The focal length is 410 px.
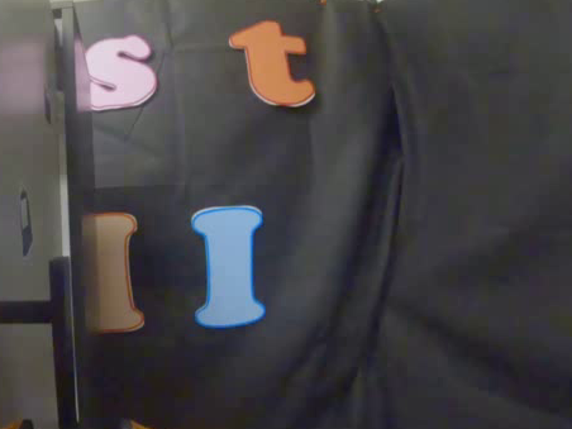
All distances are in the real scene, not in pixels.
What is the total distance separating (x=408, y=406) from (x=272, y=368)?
0.383m

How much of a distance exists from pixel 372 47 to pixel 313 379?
1.044 meters

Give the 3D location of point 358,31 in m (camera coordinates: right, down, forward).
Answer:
(0.277, -0.600, 1.114)

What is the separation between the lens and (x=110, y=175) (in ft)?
3.124

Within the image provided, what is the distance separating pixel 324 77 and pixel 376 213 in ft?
1.368

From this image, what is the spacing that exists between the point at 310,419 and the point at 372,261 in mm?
511

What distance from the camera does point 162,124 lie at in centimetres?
98.5

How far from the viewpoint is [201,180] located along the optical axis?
99.8 centimetres

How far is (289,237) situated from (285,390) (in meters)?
0.456

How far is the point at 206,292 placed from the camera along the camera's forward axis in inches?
38.98

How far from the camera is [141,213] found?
3.162ft

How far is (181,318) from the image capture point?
3.201 ft

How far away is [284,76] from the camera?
3.476 feet

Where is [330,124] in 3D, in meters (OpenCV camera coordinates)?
(0.133, -0.262, 1.073)

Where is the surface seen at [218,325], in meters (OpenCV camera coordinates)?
(-0.158, 0.314, 0.990)

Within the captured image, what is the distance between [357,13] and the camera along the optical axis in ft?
3.683

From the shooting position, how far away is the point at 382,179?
1.087 m

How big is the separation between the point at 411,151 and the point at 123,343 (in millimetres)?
941
